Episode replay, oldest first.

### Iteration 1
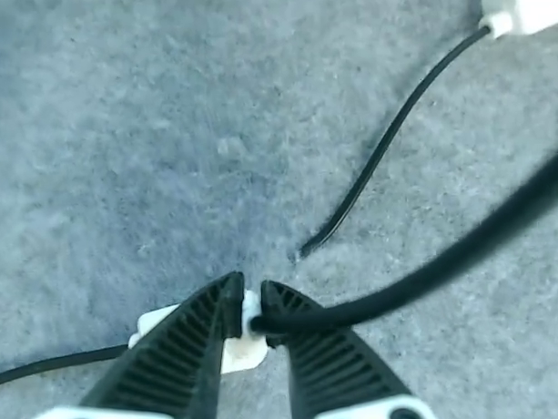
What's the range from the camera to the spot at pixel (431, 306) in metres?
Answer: about 0.186 m
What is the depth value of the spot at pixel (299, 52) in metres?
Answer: about 0.213 m
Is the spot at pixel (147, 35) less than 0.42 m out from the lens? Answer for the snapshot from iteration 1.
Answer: yes

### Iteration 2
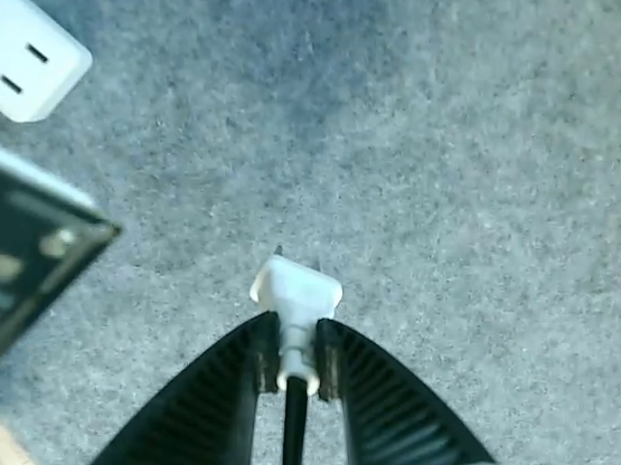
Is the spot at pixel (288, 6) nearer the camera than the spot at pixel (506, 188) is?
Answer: yes
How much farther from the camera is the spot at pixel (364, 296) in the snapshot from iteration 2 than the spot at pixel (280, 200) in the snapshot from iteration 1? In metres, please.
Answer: 0.041 m
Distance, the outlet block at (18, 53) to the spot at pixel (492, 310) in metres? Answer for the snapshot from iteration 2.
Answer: about 0.239 m
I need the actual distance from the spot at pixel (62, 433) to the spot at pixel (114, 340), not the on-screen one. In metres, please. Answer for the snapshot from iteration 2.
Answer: about 0.046 m
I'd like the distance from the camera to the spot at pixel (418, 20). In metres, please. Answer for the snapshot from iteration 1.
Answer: about 0.208 m
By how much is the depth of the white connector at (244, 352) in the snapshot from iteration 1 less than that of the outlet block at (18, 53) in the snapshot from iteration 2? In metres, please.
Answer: 0.041 m
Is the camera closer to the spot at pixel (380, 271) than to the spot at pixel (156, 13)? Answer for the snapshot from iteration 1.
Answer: yes
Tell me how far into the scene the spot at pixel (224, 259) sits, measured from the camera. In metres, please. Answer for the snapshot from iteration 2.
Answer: about 0.216 m
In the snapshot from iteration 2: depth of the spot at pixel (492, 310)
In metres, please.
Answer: about 0.268 m
